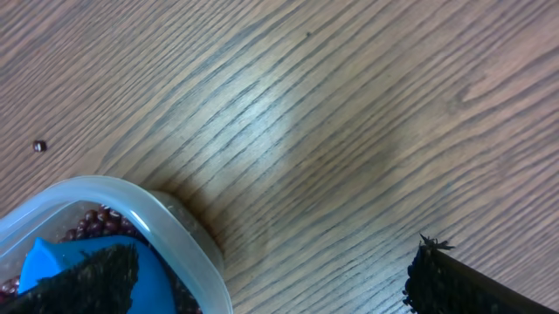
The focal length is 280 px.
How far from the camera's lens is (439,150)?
18.4 cm

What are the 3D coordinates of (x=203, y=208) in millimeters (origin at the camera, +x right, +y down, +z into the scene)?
(-50, 36, 193)

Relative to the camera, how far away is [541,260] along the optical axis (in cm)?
18.5

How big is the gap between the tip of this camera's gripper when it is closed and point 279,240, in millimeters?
100

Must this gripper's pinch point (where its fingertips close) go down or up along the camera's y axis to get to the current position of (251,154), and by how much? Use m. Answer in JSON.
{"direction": "up", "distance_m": 0.035}

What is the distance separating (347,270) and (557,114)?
0.168 m

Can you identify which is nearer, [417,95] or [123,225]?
[123,225]

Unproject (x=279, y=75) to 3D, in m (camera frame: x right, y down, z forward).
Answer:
(0.002, -0.053, 0.185)

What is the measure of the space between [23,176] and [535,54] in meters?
0.352

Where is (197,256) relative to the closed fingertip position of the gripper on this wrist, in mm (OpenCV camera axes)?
(-34, 9, 29)

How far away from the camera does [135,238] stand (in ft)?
0.501

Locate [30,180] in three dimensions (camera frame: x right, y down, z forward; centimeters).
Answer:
(-17.4, 1.8, 19.7)

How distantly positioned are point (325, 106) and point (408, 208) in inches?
3.44

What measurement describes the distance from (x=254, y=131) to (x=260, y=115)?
0.036 feet

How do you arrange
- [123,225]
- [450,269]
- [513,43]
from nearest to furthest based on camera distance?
[450,269] → [123,225] → [513,43]

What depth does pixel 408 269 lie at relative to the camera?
18.9cm

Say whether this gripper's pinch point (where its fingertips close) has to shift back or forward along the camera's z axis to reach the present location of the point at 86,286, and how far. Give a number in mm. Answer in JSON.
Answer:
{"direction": "back", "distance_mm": 25}

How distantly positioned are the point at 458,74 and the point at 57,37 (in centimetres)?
26.8

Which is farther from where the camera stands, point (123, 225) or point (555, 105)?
point (555, 105)

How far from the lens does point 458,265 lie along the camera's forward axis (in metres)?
0.076

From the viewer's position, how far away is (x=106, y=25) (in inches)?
7.41

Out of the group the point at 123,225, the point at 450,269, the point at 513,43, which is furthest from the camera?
the point at 513,43

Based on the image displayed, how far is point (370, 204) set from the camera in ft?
0.617

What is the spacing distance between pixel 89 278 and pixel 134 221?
0.049 meters

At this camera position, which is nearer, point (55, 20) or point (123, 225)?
point (123, 225)

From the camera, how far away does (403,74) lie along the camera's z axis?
0.182m

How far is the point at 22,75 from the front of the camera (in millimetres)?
193
